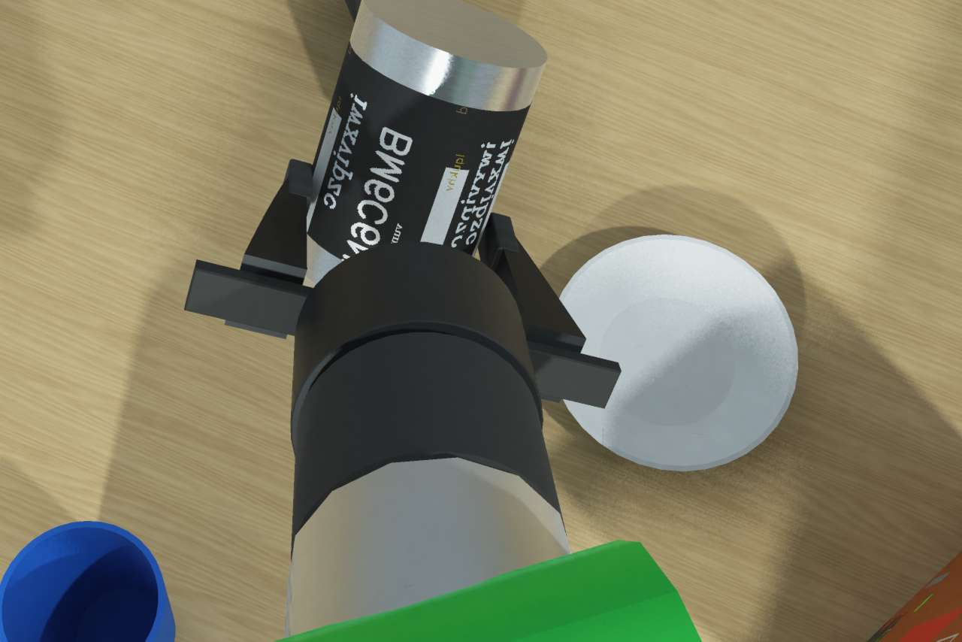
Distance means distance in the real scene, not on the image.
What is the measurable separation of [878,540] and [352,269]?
47.0 centimetres

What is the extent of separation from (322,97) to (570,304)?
206 millimetres

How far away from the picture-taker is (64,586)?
0.66 metres

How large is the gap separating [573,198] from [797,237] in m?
0.14

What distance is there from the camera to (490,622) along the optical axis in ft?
0.74

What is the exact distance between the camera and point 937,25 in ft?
2.81

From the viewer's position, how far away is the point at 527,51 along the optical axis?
43.7cm

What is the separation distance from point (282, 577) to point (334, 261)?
311 millimetres

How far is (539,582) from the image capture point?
9.20 inches

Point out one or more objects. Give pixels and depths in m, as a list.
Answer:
- bottle (418, 128): 0.418 m

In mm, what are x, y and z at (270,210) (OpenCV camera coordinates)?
(-65, -34, 409)

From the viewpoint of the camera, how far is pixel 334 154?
0.44m

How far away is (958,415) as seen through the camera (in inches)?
29.98

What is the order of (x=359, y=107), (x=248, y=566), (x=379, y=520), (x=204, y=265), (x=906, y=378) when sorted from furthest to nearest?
(x=906, y=378), (x=248, y=566), (x=359, y=107), (x=204, y=265), (x=379, y=520)

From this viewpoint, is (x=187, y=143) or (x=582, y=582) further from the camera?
(x=187, y=143)

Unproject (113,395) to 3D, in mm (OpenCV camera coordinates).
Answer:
(-205, 41, 739)

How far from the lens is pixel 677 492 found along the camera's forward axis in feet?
2.42

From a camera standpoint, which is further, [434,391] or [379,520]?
[434,391]
